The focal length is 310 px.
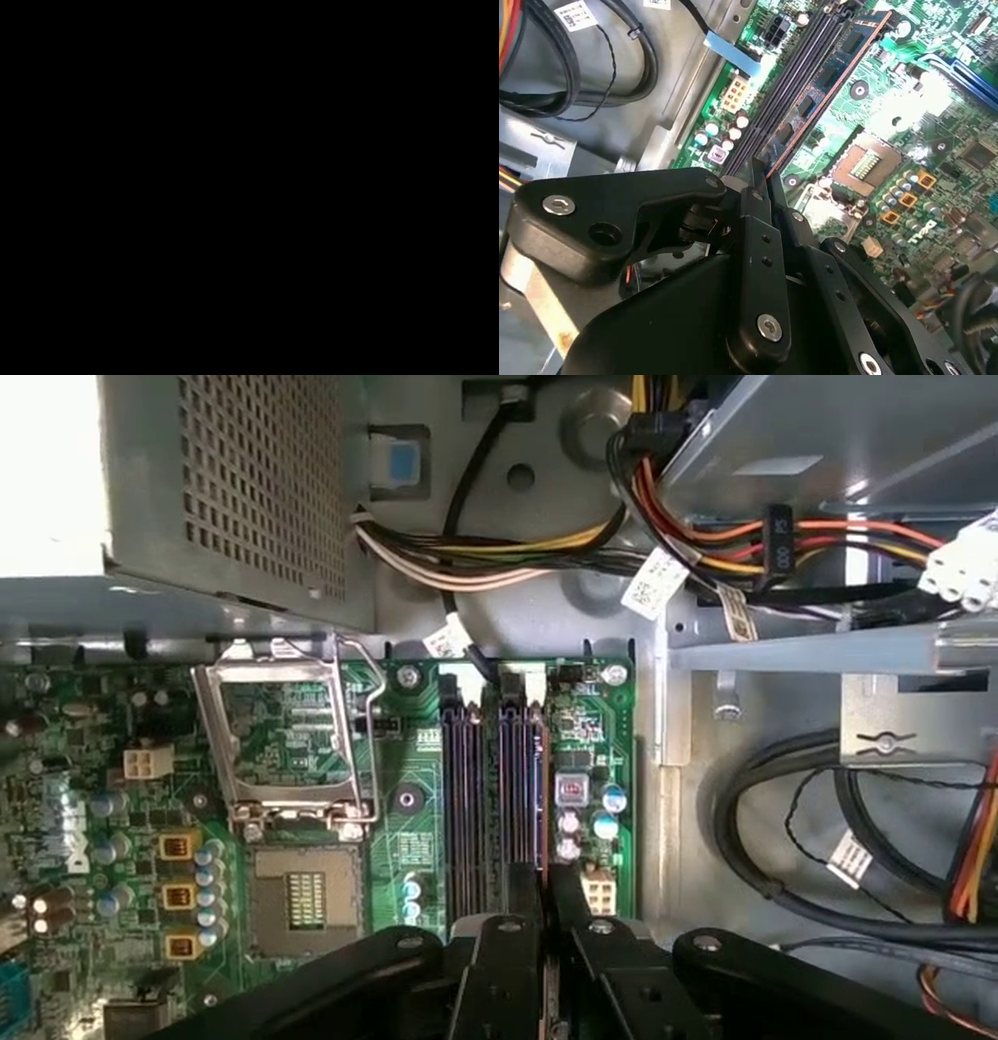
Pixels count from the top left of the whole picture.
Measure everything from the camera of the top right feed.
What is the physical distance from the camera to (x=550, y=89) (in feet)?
0.647

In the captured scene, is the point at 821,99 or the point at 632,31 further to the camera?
the point at 632,31

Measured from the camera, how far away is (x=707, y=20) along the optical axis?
181 millimetres

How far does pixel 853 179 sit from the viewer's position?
0.728 ft

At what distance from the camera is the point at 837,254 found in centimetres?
10.9

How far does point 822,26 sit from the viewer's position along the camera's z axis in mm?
168

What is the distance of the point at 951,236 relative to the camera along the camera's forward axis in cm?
25.4

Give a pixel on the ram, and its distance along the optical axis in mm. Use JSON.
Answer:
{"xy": [830, 74], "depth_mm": 142}

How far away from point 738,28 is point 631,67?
0.073 meters

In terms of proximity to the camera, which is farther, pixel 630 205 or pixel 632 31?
pixel 632 31

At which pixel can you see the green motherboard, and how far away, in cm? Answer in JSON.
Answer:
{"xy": [935, 117], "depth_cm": 20.2}

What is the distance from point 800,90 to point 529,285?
0.535ft

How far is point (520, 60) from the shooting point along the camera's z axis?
0.187 m

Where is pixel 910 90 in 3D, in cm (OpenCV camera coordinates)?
(10.2, -6.0, 19.3)

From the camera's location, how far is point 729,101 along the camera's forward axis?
0.601 ft

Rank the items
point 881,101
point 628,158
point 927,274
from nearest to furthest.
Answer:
1. point 881,101
2. point 628,158
3. point 927,274

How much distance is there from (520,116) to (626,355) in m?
0.150

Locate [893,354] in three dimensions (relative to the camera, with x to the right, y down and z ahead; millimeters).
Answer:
(40, 46, 84)

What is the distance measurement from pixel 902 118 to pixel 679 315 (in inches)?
7.60
